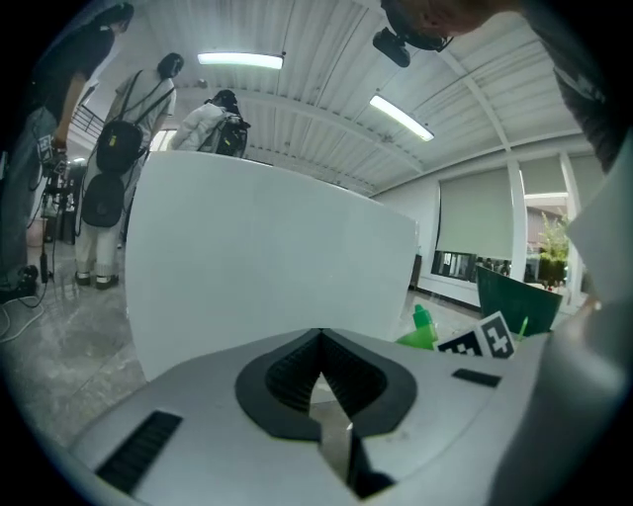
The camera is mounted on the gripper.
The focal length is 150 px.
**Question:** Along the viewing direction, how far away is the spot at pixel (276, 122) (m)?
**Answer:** 2.600

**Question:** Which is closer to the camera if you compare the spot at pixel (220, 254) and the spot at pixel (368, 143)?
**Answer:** spot at pixel (220, 254)

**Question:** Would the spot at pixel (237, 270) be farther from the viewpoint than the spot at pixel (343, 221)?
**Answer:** No.

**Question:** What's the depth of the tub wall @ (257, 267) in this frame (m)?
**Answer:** 0.280

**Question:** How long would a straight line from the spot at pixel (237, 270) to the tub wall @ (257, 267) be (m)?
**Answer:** 0.040

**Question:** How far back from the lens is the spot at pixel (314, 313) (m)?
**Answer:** 0.325

